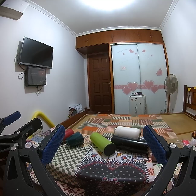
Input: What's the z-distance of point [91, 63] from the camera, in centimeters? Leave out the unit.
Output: 307.3
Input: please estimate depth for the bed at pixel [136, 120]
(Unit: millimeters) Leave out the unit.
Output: 1209
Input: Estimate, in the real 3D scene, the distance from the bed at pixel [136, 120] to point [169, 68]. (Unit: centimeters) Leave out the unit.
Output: 174.9
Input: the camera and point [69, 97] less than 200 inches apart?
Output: Yes.
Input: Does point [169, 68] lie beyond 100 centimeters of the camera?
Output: Yes.
